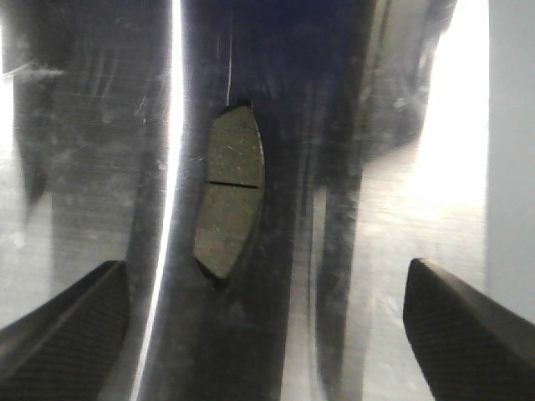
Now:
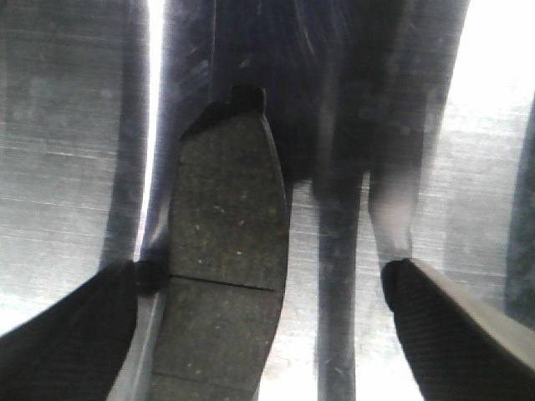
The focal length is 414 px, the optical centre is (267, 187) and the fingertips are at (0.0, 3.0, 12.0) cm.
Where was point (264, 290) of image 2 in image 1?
[250, 186]
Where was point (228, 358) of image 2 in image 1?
[233, 221]
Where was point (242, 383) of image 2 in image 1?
[240, 234]
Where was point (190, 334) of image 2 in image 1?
[214, 210]
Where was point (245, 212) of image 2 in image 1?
[241, 148]
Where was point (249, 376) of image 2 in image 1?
[244, 230]
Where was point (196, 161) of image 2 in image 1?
[220, 126]
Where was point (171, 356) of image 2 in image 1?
[205, 221]
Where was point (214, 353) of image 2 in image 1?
[226, 219]
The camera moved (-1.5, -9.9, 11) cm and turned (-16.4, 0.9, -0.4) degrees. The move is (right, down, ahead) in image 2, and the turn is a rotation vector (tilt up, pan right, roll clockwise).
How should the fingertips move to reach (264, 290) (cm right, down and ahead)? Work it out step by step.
In image 1: (250, 186)
Lens distortion: small
Corrected for the turn = (250, 186) rotated by (16.4, -0.9, 0.4) degrees = (243, 64)
Disparity in y = 64 - 290 = -226 px
Pixels from centre = 64 - 187 = -123 px
Depth = (focal length * move down - pixels from centre * move ahead) / disparity = (414 * (-9.9) - (-123) * 11) / (-226) = (-4098.6 - (-1353)) / (-226) = -2745.6 / (-226) = 12.1 cm
Right of the camera = (x - centre x) * depth / focal length = (264 - 267) * 12.1 / 414 = -0.1 cm
Down from the camera = (y - centre y) * depth / focal length = (290 - 187) * 12.1 / 414 = 3.0 cm
From the fingertips = (right, down, depth) - fingertips = (-0.1, 3.0, 12.1) - (0.0, 3.0, 12.0) = (-0.1, 0.0, 0.1) cm
Would closing now pinch that exact spot? yes
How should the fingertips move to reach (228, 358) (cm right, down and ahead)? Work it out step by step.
In image 1: (233, 221)
Lens distortion: small
Corrected for the turn = (233, 221) rotated by (16.4, -0.9, 0.4) degrees = (226, 101)
Disparity in y = 101 - 358 = -257 px
Pixels from centre = 101 - 187 = -86 px
Depth = (focal length * move down - pixels from centre * move ahead) / disparity = (414 * (-9.9) - (-86) * 11) / (-257) = (-4098.6 - (-946)) / (-257) = -3152.6 / (-257) = 12.3 cm
Right of the camera = (x - centre x) * depth / focal length = (228 - 267) * 12.3 / 414 = -1.2 cm
Down from the camera = (y - centre y) * depth / focal length = (358 - 187) * 12.3 / 414 = 5.1 cm
From the fingertips = (right, down, depth) - fingertips = (-1.2, 5.1, 12.3) - (0.0, 3.0, 12.0) = (-1.2, 2.1, 0.3) cm
Would closing now pinch that exact spot? no
